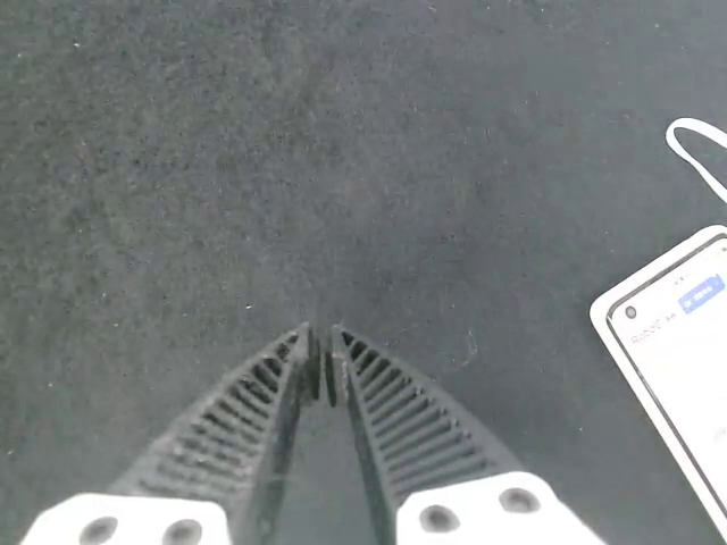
Operator: What is the depth value of the surface at <648, 434>? In cm, please.
Robot: 20.2 cm
Operator: Report the point-to-point distance between the surface at <269, 246> and the surface at <191, 179>. In cm, please.
Robot: 3.9 cm
Operator: distance from camera to the surface at <191, 179>? In cm, please.
Robot: 19.3 cm
Operator: What depth would a depth sensor at the camera report for the surface at <56, 367>? In cm, please.
Robot: 17.8 cm
Operator: Need depth of the surface at <269, 246> from the camera. In cm, please.
Robot: 19.3 cm
